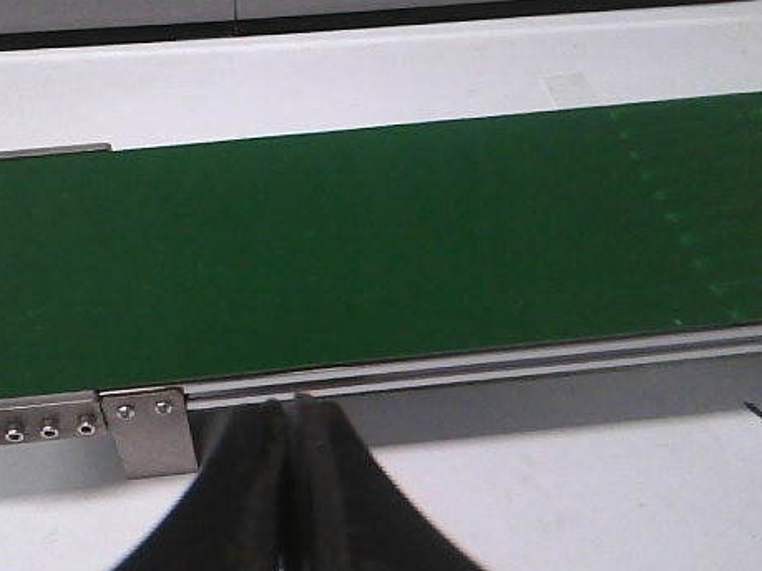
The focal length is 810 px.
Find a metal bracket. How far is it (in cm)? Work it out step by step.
Location: (148, 430)
Opposite edges: (115, 439), (188, 424)
Size in pixels = sqrt((188 - 115)**2 + (439 - 424)**2) = 75 px
Physical size ~ 3.3 cm
Depth = focal length * physical size / size in pixels = 810 * 3.3 / 75 = 35.6 cm
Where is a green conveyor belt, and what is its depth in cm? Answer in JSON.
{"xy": [229, 258], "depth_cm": 37.8}
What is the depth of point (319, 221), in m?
0.39
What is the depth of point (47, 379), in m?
0.34
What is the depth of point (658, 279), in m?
0.36
